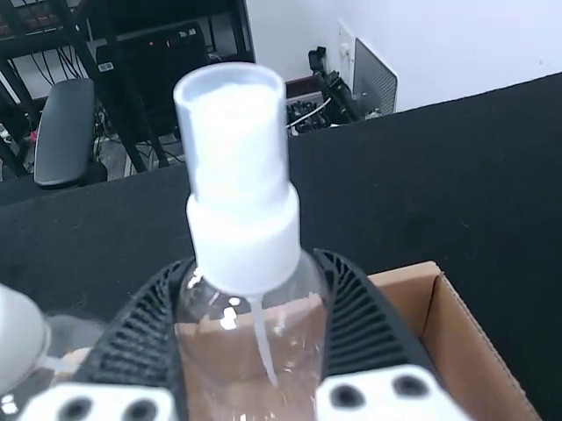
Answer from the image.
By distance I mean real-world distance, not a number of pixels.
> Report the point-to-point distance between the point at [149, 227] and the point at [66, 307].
approximately 2.4 inches
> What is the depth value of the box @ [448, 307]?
approximately 5.9 inches
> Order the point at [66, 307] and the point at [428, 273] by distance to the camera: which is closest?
the point at [428, 273]
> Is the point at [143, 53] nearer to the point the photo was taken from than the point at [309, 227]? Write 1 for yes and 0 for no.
0
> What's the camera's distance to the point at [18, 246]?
approximately 9.7 inches
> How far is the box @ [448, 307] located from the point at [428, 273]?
approximately 0.6 inches
